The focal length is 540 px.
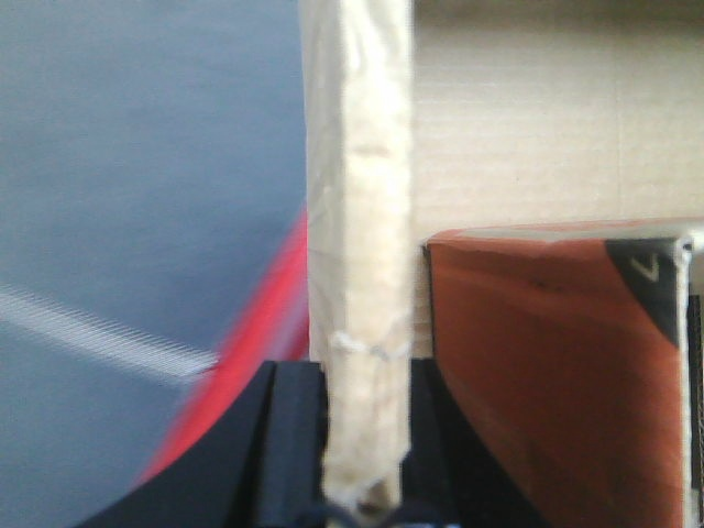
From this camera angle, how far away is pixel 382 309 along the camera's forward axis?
84mm

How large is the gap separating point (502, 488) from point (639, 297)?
0.05 metres

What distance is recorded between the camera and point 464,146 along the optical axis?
259 millimetres

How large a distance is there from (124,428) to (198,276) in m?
0.14

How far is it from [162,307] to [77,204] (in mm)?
155

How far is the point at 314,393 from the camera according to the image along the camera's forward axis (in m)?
0.09

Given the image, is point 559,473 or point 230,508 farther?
point 559,473

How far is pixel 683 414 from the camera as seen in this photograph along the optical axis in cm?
10.2

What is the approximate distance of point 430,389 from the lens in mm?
95

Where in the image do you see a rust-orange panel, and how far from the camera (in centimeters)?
[551, 375], 13.7 centimeters

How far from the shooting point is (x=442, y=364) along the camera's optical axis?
0.739ft

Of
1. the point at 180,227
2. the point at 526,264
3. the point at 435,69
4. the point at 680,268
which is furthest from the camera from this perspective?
the point at 180,227

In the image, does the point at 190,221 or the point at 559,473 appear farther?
the point at 190,221

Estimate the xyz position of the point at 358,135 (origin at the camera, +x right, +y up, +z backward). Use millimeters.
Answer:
(3, 16, -83)

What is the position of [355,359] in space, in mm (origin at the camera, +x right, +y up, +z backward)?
(2, -18, -84)

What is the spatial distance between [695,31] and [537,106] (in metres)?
0.10

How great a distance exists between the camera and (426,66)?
25.9 cm

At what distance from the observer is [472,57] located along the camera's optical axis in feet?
0.85
